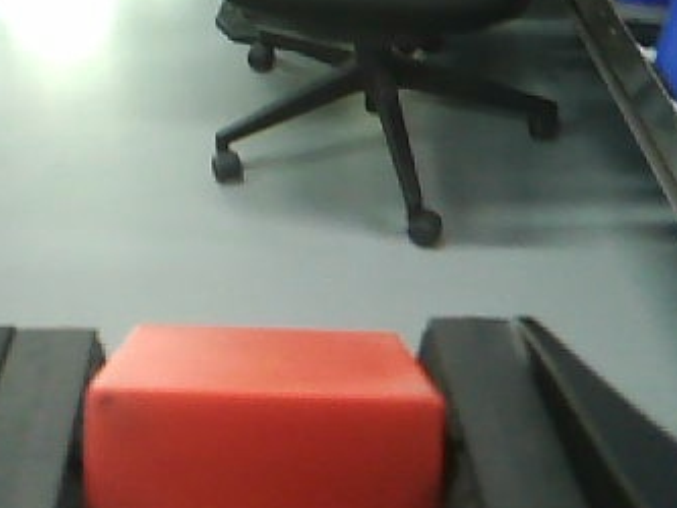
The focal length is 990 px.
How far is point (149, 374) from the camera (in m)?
0.09
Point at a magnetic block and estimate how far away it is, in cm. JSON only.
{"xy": [265, 462], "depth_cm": 8.8}
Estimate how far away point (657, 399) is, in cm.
132.9
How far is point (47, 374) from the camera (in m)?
0.10
